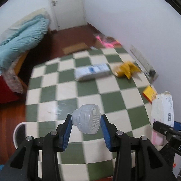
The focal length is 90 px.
Which is further into the scene, the crumpled yellow wrapper seen at (125, 68) or the spot at pixel (128, 46)?
Farther: the spot at pixel (128, 46)
The spot at pixel (76, 85) closer than 10 cm to the lens?
No
Depth to the spot at pixel (70, 84), please.
I'd say 34.0 cm.
Estimate depth: the spot at pixel (41, 103).
29.8 cm.
Determine whether the spot at pixel (75, 34) or the spot at pixel (66, 92) is closer to the camera.
The spot at pixel (66, 92), it seems.
What depth does the camera see the spot at pixel (120, 60) at?
40.6 cm or so.
Judging from the image, how far is the crumpled yellow wrapper seen at (125, 68) from the spot at pixel (120, 60)?
Straight line: 11.0 cm.
Give an estimate of the distance between the spot at pixel (76, 85) and the spot at pixel (41, 103).
roughly 15.9 cm
